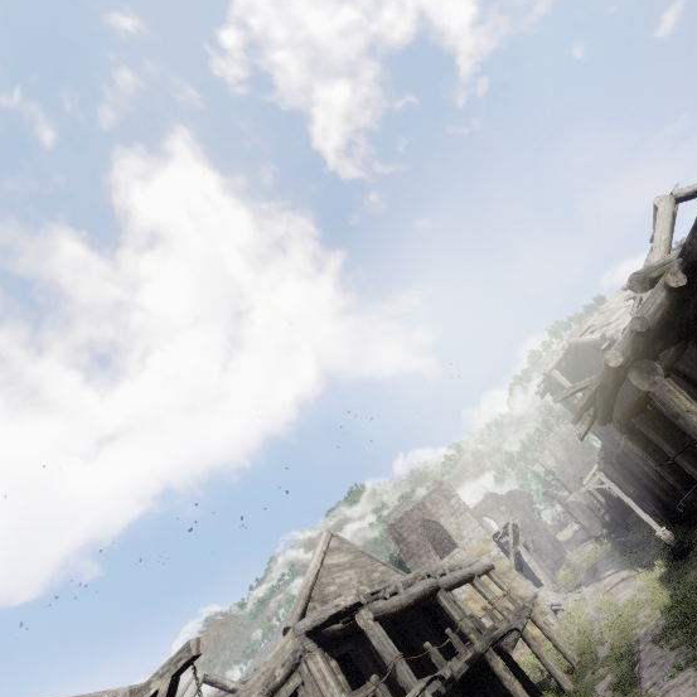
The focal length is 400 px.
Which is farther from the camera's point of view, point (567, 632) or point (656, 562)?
point (567, 632)

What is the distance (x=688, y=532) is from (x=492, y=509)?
30.3 metres

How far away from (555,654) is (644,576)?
6.09 meters

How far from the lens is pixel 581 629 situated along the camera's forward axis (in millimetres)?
20682

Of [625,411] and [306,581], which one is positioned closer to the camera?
[625,411]

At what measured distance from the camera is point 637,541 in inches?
1135

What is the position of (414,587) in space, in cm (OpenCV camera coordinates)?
(220, 787, 1343)

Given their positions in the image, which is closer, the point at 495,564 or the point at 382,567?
the point at 382,567

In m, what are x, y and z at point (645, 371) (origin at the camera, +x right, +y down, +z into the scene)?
(5.41, 0.40, 7.14)

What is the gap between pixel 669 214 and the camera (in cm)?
1212

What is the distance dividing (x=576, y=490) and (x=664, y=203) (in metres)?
44.5

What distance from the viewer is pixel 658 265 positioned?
7753 millimetres

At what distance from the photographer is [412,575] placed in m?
14.6

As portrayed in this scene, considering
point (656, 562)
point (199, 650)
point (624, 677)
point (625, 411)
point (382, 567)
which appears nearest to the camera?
point (199, 650)

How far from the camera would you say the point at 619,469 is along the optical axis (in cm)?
2724

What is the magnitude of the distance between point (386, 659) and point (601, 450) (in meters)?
26.8

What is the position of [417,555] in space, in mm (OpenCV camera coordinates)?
(5201, 15183, 29940)

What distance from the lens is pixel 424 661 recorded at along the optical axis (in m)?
13.9

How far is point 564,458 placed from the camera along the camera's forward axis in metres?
49.3

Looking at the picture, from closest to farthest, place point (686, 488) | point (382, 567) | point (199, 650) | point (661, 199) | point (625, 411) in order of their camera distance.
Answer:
point (199, 650)
point (625, 411)
point (686, 488)
point (661, 199)
point (382, 567)

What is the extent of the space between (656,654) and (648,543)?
21.0 m

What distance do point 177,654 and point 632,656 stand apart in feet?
45.6

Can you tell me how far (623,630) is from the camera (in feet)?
48.3
